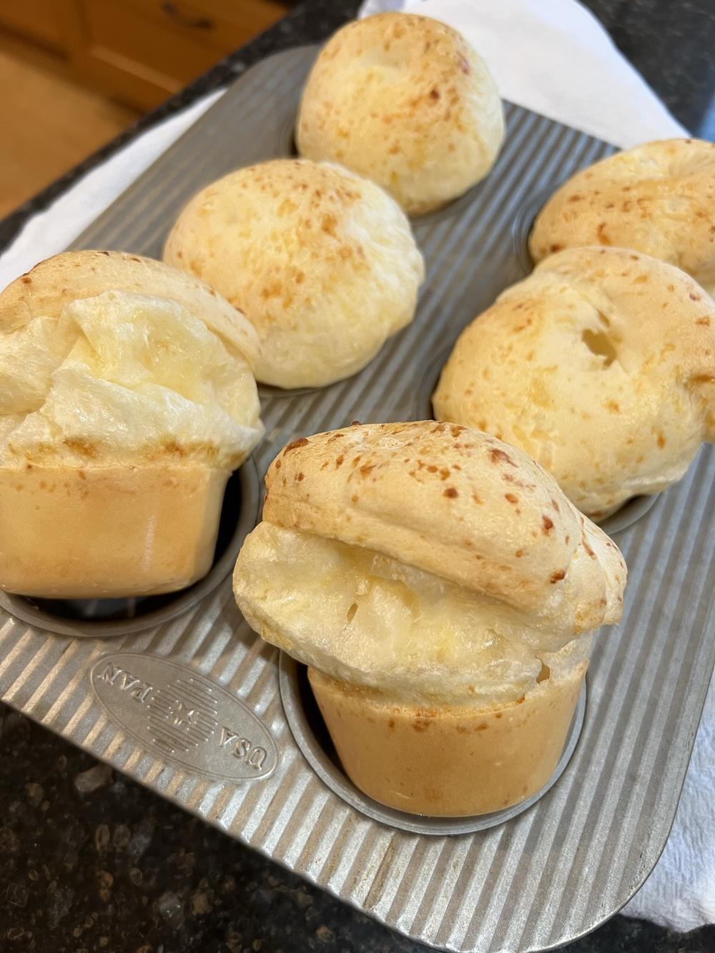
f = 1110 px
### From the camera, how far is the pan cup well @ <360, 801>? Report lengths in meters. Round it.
Approximately 0.26 m.

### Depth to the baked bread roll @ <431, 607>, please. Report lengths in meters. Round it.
Roughly 0.24 m from the viewpoint.

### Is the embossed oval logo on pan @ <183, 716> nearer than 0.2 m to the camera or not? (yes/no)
no

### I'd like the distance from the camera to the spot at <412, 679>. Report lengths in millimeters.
Roughly 234 mm from the viewpoint.

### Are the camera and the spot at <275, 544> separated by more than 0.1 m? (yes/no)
yes

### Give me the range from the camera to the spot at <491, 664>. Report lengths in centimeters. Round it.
Roughly 23 cm.

